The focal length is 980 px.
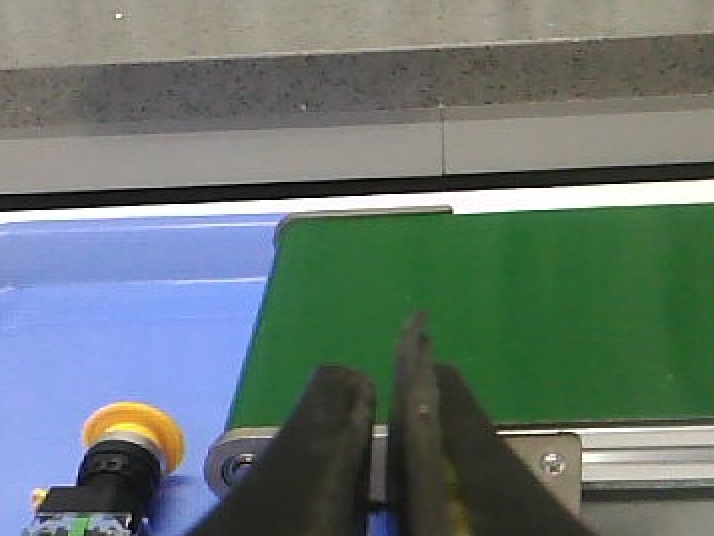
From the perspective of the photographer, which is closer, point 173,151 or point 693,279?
point 693,279

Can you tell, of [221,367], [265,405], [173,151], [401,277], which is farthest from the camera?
[173,151]

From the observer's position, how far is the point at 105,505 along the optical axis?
13.51 inches

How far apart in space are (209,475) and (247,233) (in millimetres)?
227

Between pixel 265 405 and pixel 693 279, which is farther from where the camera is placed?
pixel 693 279

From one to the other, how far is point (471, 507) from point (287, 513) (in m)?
0.015

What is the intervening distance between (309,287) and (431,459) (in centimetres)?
30.4

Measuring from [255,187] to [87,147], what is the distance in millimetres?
108

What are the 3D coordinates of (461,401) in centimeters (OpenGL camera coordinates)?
(1.1, -1.4, -10.7)

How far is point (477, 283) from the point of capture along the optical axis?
38.3cm

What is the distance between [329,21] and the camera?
2.093 feet

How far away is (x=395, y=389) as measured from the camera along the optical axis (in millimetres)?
116

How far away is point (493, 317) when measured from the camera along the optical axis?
0.361 meters

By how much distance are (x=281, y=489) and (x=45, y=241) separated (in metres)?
0.478

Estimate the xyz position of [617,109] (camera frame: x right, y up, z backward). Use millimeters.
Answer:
(158, 97, -588)

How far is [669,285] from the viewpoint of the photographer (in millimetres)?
370

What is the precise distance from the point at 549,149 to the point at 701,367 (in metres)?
0.303

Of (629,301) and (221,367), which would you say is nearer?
(629,301)

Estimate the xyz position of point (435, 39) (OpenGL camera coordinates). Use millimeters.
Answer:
(47, 139, -585)

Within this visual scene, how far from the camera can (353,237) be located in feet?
1.396

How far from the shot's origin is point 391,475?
0.110 meters

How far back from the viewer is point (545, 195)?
1.973 ft

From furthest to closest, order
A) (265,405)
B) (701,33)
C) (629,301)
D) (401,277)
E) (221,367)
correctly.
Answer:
(701,33) → (221,367) → (401,277) → (629,301) → (265,405)
